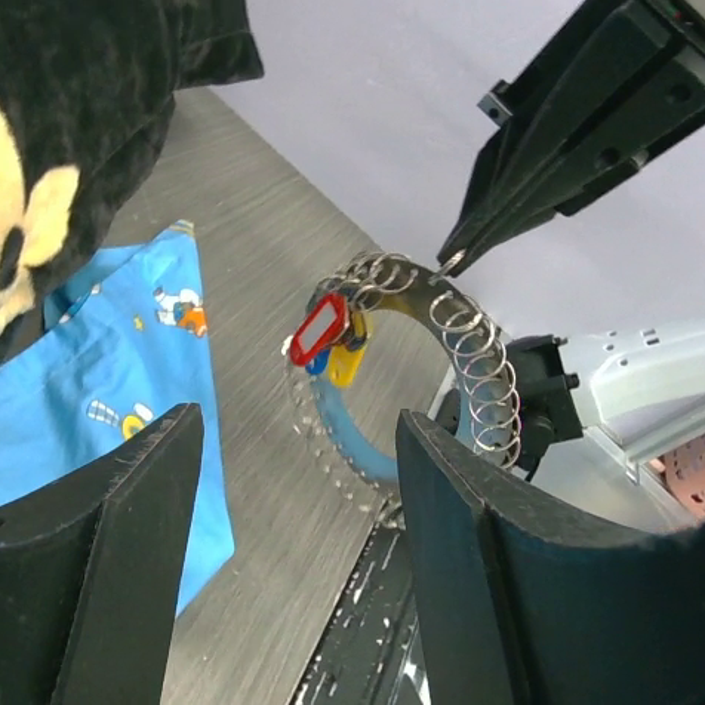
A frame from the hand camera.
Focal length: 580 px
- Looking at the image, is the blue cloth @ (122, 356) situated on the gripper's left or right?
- left
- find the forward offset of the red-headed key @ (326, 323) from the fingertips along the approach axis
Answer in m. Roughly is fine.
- 0.12m
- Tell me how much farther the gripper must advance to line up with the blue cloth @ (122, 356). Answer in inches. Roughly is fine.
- 6in
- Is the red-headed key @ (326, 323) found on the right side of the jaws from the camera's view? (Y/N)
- Y
